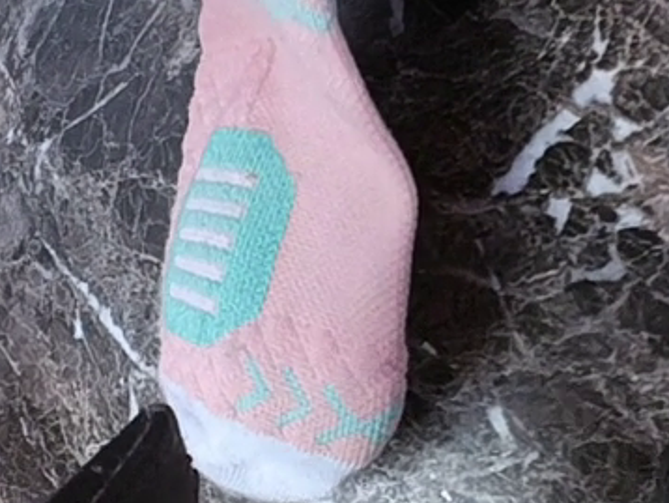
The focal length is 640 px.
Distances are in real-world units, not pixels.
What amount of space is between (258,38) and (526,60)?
65mm

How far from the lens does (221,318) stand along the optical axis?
142mm

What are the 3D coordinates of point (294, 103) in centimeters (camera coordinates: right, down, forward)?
(-0.9, -3.3, 14.3)

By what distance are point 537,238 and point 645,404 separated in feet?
0.142

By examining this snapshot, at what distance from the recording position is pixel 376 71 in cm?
16.7

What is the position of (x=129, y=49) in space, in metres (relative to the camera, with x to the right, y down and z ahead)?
(-0.083, -0.079, 0.239)

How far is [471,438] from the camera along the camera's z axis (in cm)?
13.8

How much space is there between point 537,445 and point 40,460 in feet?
0.668

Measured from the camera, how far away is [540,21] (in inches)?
5.58

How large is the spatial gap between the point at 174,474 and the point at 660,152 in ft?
0.364

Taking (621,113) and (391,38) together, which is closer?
(621,113)

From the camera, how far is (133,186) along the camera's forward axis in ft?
0.727

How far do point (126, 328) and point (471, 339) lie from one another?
125mm

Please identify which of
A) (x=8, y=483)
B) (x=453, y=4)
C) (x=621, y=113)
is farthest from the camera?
(x=8, y=483)

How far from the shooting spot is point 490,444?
0.443 feet

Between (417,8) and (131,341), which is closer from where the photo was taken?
(417,8)

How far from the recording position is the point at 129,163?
0.225 metres

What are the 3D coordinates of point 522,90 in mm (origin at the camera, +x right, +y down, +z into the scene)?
(44, -38, 142)

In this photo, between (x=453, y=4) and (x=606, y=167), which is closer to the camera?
(x=606, y=167)

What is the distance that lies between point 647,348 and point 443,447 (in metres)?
0.051

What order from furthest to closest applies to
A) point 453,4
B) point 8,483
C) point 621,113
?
point 8,483, point 453,4, point 621,113

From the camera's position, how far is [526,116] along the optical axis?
141 mm

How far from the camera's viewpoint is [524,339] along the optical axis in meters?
0.134
